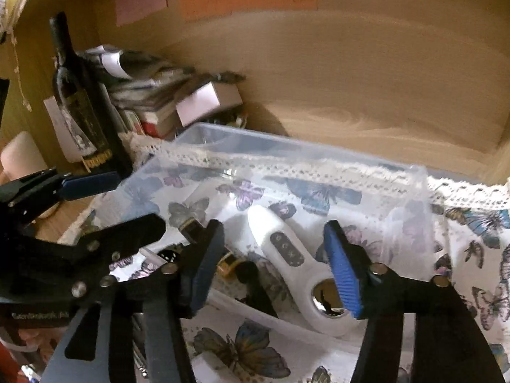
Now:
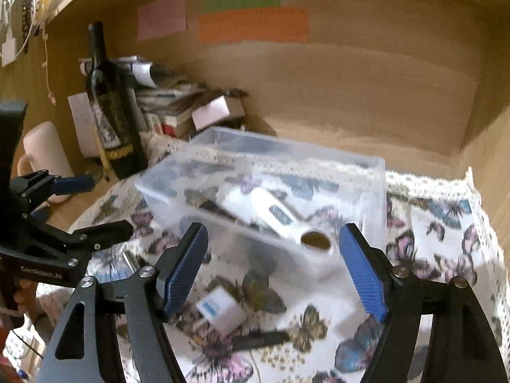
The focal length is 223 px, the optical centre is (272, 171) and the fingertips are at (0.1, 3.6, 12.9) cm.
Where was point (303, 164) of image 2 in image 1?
[316, 165]
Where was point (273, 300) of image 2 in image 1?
[273, 361]
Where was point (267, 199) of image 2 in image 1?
[270, 221]
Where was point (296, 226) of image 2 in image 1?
[307, 268]
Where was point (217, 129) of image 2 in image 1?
[205, 125]
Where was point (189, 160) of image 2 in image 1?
[175, 163]
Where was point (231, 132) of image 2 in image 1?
[222, 129]
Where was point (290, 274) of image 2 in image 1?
[296, 330]
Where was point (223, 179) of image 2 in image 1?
[216, 189]
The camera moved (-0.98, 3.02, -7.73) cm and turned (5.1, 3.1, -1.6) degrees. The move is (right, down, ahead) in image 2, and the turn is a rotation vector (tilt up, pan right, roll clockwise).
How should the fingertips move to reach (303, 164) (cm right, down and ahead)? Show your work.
Same point in image 1: (316, 165)
Lens distortion: small
Without the rotation = (316, 165) rotated by (-5.1, -3.1, 1.6) degrees = (304, 186)
Parallax in y = 186 - 164 = 22 px
Pixels from centre = 186 - 171 = 15 px
Depth = (focal length * move down - pixels from centre * move ahead) / parallax = (223 * 3.02 - 15 * (-7.73)) / 22 = (673.46 - (-115.95)) / 22 = 789.41 / 22 = 35.9 cm
Right of the camera = (x - centre x) * depth / focal length = (303 - 272) * 35.9 / 223 = 5.0 cm
Down from the camera = (y - centre y) * depth / focal length = (164 - 171) * 35.9 / 223 = -1.1 cm
From the fingertips = (right, down, depth) - fingertips = (5.0, -1.1, 35.9) - (0.1, 3.6, 12.9) = (4.9, -4.7, 23.0) cm
Between the fingers? no
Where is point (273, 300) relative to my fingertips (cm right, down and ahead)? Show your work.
Same point in image 1: (273, 361)
Lens distortion: too large to triangulate
Estimated depth: about 18.5 cm
Right of the camera: about 0.0 cm
Down from the camera: about 12.1 cm
From the fingertips = (right, down, depth) - fingertips = (0.0, 12.1, 18.5) - (0.1, 3.6, 12.9) = (-0.1, 8.5, 5.6) cm
Between the fingers? no
